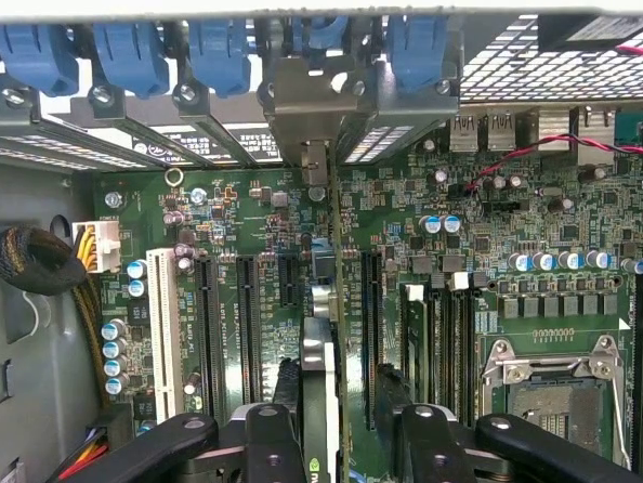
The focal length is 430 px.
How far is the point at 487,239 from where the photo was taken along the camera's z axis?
21.6 cm

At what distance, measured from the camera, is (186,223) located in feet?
0.692

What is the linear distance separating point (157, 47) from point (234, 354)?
15.9cm

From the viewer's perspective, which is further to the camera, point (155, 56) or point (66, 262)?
point (66, 262)

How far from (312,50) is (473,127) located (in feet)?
0.404

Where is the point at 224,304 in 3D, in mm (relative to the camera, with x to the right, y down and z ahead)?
(-49, 32, 214)

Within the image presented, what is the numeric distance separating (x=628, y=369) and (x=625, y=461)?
0.050 meters

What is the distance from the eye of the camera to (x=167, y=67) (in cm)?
9.5

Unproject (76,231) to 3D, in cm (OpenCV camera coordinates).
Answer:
(-10.7, -0.5, 18.5)

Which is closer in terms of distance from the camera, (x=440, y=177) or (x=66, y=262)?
(x=66, y=262)

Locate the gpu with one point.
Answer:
(318, 354)

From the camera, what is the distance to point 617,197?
21.8 centimetres

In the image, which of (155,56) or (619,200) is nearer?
(155,56)

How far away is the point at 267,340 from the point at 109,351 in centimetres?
7.7

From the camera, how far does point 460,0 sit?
0.062 m

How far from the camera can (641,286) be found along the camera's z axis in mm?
220

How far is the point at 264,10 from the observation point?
0.201ft

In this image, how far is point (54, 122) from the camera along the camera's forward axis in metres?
0.109

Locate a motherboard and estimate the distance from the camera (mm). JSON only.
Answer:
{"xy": [233, 212], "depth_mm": 212}

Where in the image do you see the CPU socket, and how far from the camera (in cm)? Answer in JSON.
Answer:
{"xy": [546, 387], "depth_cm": 22.1}
